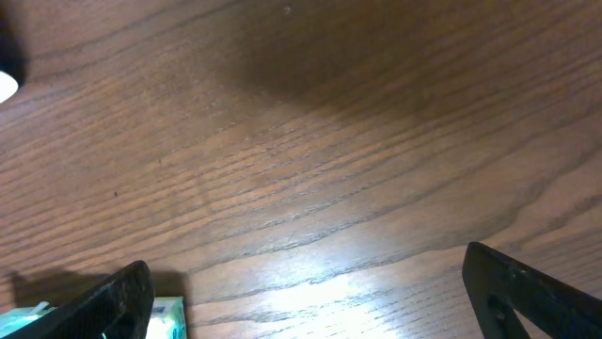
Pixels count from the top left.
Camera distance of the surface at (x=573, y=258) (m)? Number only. 0.176
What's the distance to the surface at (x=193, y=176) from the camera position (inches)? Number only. 7.6
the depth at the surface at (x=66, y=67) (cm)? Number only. 19.3
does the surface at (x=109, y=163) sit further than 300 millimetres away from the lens no
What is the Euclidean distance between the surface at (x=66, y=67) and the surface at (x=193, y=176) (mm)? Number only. 108
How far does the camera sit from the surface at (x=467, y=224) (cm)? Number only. 18.0
